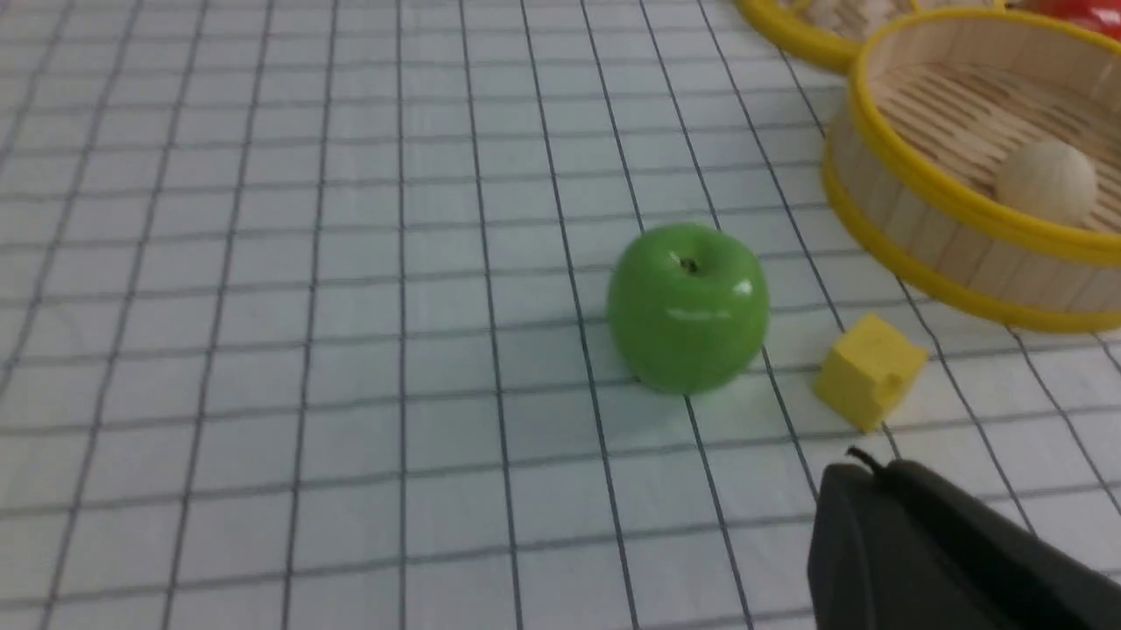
As a diptych made by cutting this image in two, which panel shows the part of the basket near 978,81, right or left?
right
Would you be wrong to say the basket near 978,81 is in neither the centre nor the right of the picture?
yes
